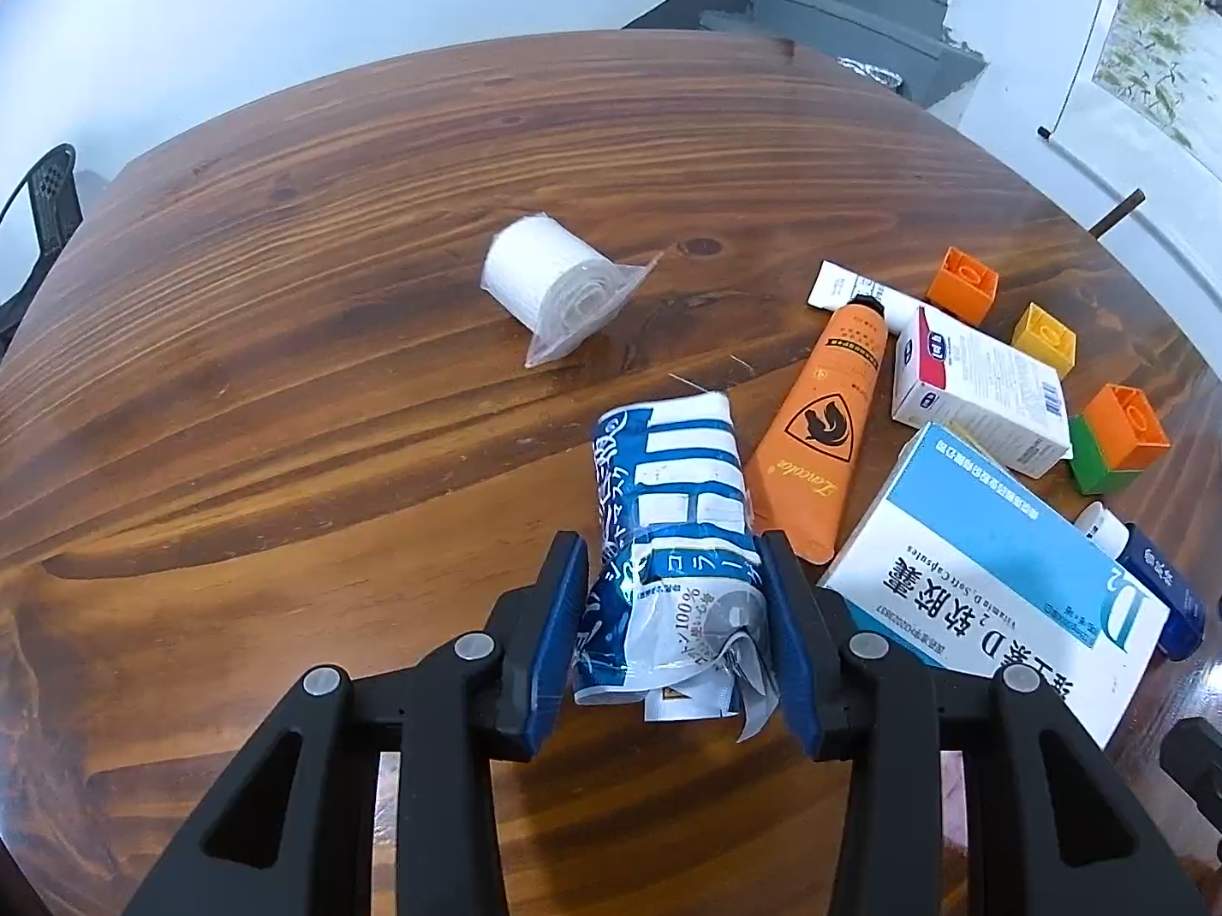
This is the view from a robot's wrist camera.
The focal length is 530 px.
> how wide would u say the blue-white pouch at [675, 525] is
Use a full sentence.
The real-world width of the blue-white pouch at [675, 525] is close to 35 mm.
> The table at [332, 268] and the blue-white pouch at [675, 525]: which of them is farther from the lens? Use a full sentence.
Looking at the table at [332, 268] and the blue-white pouch at [675, 525], the one further back is the table.
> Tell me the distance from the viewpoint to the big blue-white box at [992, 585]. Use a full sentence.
The depth at the big blue-white box at [992, 585] is 106 mm.
